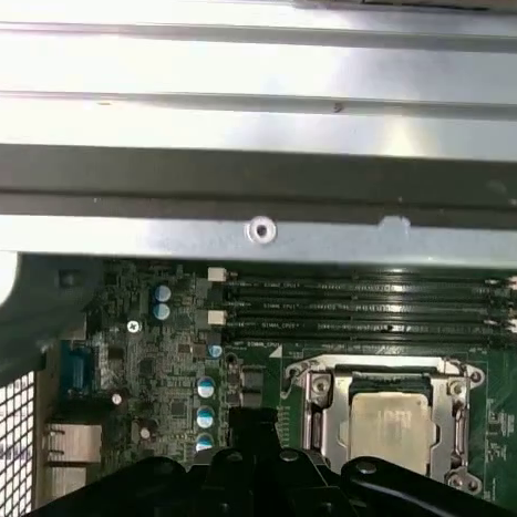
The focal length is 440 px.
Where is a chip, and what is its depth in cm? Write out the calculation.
Location: (389, 422)
Endpoints: (349, 427), (432, 434)
Apparent size = sqrt((432 - 349)**2 + (434 - 427)**2) = 83 px
True size ~ 4.2 cm
Distance from the camera = focal length * true size / apparent size = 440 * 4.2 / 83 = 22.3 cm
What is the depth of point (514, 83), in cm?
25.5
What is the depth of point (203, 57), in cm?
25.0
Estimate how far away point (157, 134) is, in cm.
25.0
